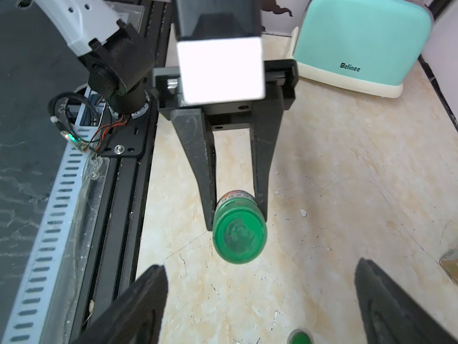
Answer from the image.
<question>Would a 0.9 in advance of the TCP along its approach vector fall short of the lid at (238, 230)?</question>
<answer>Yes</answer>
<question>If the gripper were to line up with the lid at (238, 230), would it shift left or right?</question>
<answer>Left</answer>
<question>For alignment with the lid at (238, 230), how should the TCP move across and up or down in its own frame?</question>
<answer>0.5 in to the left, 0.8 in down</answer>
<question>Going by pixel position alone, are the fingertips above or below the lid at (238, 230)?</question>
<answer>Below</answer>
